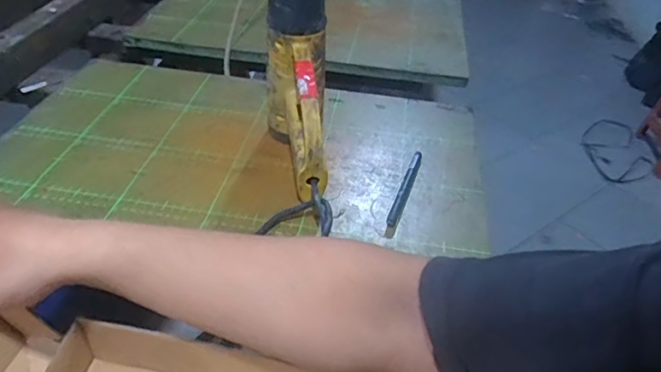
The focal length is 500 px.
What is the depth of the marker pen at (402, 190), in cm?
58.2
